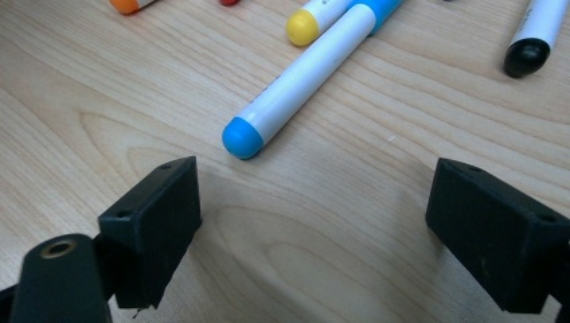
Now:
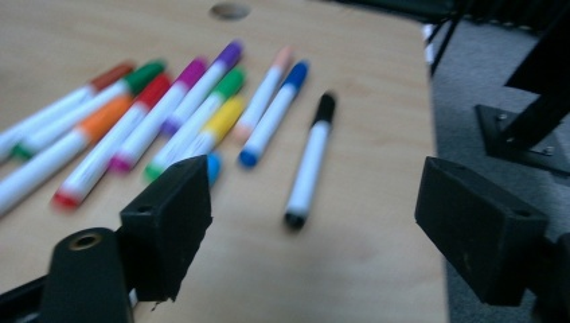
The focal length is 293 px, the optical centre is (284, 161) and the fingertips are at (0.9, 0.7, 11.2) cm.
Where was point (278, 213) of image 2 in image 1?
[493, 51]
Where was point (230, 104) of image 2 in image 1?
out of view
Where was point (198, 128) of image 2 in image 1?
out of view
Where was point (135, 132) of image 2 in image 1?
out of view
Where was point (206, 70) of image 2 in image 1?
out of view
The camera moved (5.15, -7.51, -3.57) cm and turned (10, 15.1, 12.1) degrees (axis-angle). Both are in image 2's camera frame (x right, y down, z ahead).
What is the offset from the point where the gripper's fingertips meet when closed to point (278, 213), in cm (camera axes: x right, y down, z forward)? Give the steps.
In image 1: (493, 51)
Lens distortion: small
Without the rotation = (493, 51) rotated by (-10, -15.1, -12.1) degrees = (369, 89)
Disparity in y = 89 − 213 = -124 px
Pixels from centre = 89 − 161 = -72 px
Depth = (focal length × move down − pixels from centre × move ahead) / disparity = (293 × (-7.51) − (-72) × (-3.57)) / (-124) = (-2200.43 − 257.04) / (-124) = -2457.47 / (-124) = 19.8 cm
Right of the camera = (x − centre x) × depth / focal length = (278 − 284) × 19.8 / 293 = -0.4 cm
Down from the camera = (y − centre y) × depth / focal length = (213 − 161) × 19.8 / 293 = 3.5 cm
From the fingertips = (right, down, depth) − fingertips = (-0.4, 3.5, 19.8) − (0.9, 0.7, 11.2) = (-1.3, 2.8, 8.6) cm
Would the fingertips close on that exact spot? no
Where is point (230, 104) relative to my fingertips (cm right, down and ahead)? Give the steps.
In image 1: out of view, so can't triangulate
Depth by eye ≈ 23.9 cm
Right of the camera = (x − centre x) × depth / focal length = (230 − 284) × 23.9 / 293 = -4.4 cm
Down from the camera = (y − centre y) × depth / focal length = (104 − 161) × 23.9 / 293 = -4.6 cm
From the fingertips = (right, down, depth) − fingertips = (-4.4, -4.6, 23.9) − (0.9, 0.7, 11.2) = (-5.3, -5.3, 12.7) cm
Would the fingertips close on that exact spot? no
